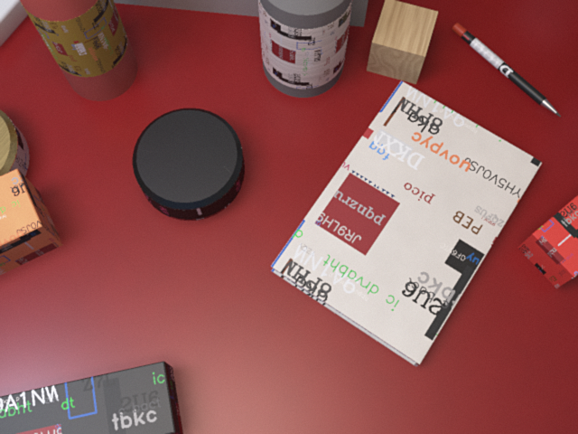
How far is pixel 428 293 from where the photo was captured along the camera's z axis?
1.717ft

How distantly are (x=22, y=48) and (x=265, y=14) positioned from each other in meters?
0.236

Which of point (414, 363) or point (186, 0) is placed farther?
point (186, 0)

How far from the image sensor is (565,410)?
0.511 meters

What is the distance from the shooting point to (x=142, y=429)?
47.1 cm

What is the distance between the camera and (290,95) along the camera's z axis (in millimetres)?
593

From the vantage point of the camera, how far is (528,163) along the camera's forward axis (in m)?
0.557

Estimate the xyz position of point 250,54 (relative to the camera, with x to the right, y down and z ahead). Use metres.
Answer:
(-0.033, -0.140, 0.606)

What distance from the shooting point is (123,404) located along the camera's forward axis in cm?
47.6

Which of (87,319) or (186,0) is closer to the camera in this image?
(87,319)

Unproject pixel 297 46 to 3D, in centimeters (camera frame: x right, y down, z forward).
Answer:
(0.6, -12.6, 51.9)

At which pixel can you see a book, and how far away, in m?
[406,221], 0.541 m

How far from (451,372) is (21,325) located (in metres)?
0.324

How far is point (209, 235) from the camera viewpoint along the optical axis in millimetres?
554

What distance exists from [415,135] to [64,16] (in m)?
0.278

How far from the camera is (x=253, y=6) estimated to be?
0.605 metres

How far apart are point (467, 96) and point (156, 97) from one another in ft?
0.859

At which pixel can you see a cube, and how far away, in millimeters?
(401, 41), 560 millimeters

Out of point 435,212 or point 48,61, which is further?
point 48,61
